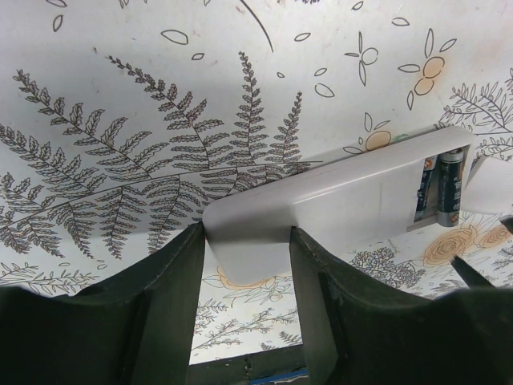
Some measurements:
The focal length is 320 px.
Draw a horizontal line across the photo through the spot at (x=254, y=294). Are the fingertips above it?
Yes
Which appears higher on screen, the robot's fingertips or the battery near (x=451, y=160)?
The battery near (x=451, y=160)
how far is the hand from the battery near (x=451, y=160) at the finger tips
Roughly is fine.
Approx. 10 centimetres
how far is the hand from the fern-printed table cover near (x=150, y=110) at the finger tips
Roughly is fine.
Approx. 7 centimetres
